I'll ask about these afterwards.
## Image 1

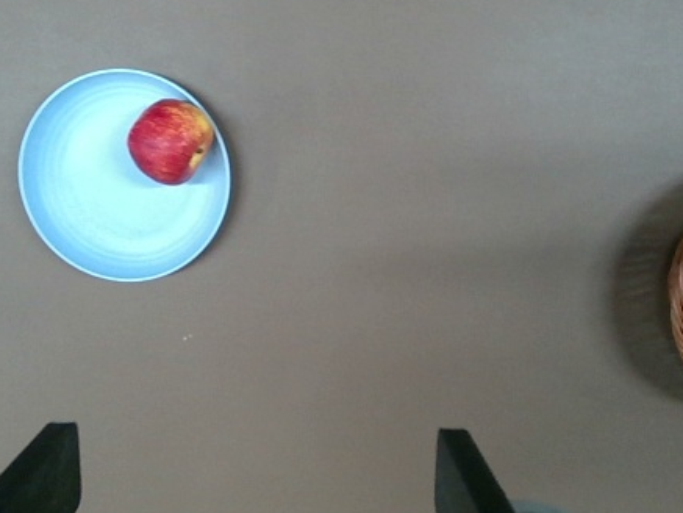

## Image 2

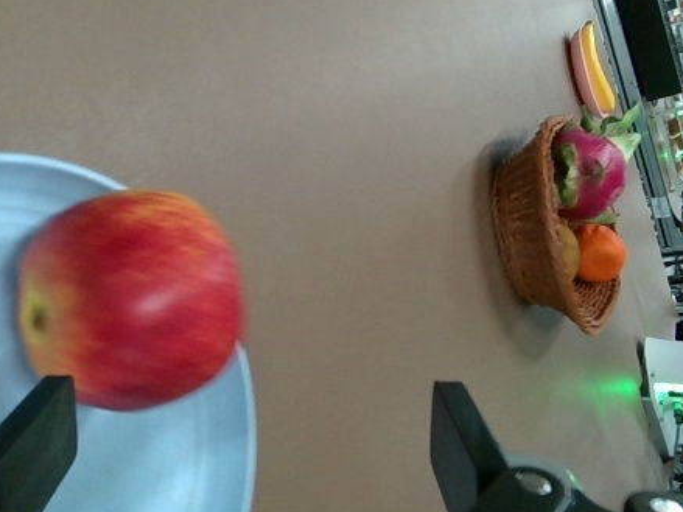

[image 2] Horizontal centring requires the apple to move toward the right.
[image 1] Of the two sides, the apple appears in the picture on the left.
